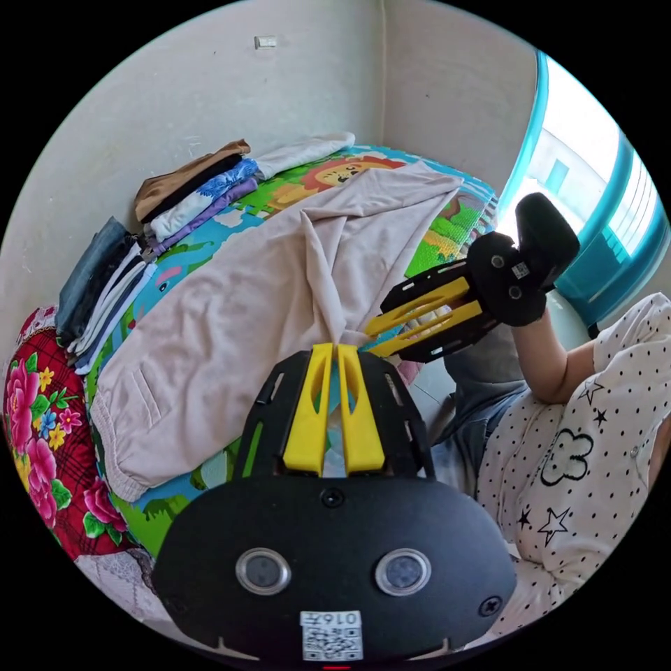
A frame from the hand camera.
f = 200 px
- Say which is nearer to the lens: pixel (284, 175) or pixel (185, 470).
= pixel (185, 470)
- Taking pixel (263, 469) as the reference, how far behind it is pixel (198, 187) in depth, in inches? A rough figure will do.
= 13
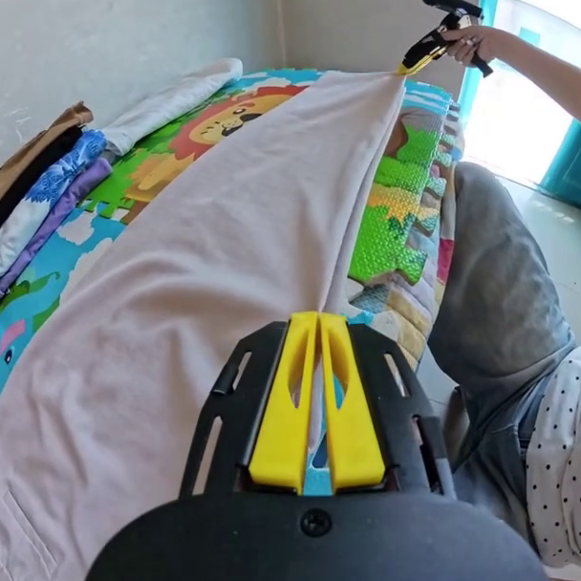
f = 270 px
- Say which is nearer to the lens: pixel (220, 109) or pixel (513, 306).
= pixel (513, 306)
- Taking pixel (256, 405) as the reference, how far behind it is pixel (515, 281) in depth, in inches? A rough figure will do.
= 11
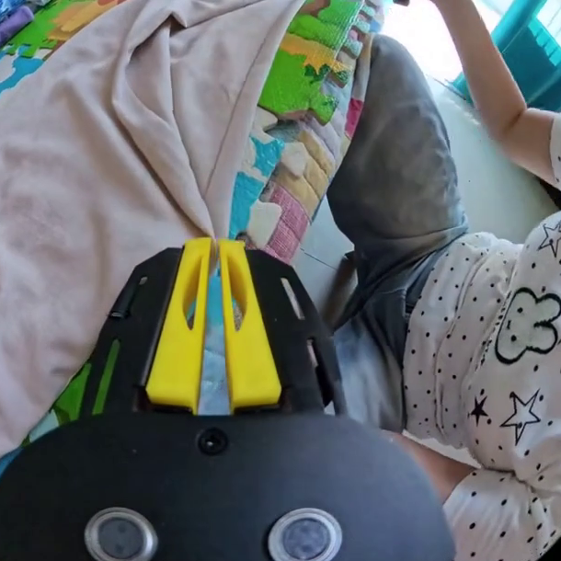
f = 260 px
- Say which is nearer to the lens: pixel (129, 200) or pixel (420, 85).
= pixel (129, 200)
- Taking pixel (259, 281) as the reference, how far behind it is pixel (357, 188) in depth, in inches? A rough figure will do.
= 15
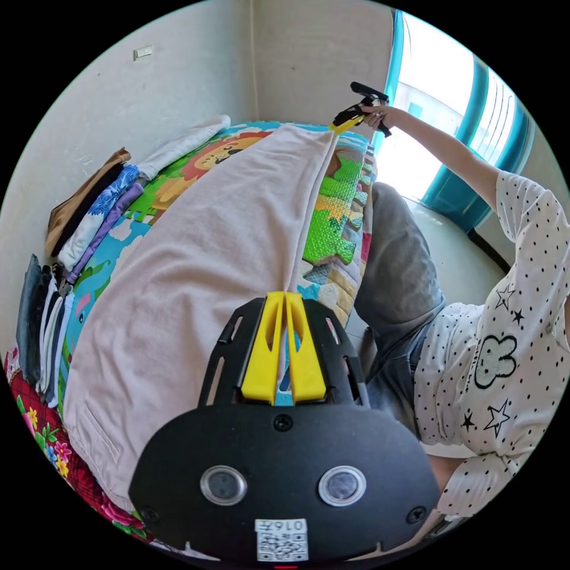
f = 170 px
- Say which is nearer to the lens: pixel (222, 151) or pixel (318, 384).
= pixel (318, 384)
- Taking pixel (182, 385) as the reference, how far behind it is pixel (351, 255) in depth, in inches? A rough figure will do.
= 3
